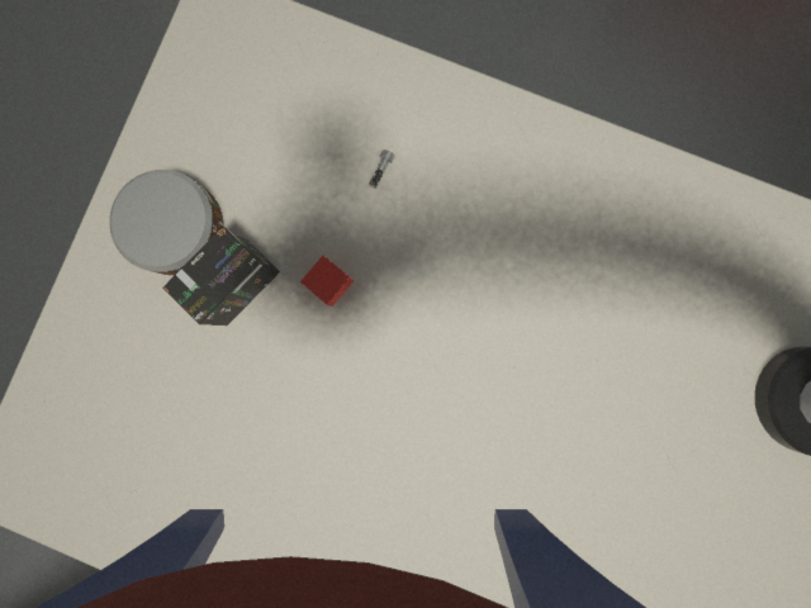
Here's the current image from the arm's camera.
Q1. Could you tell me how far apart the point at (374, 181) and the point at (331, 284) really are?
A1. 98mm.

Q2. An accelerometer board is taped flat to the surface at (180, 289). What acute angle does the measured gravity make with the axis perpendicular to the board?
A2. 0 deg.

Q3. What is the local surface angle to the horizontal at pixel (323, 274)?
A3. 0 deg.

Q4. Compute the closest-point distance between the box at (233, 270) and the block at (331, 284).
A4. 26mm.

